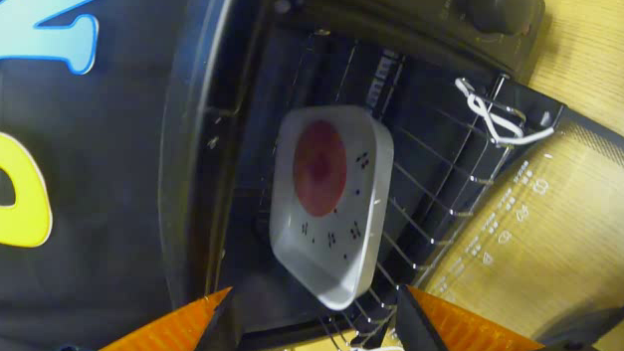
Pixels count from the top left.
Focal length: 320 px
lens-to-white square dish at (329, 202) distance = 23.2 centimeters
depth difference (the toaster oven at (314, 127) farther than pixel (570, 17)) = 11.7 centimeters
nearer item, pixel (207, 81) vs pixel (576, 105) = Pixel (207, 81)
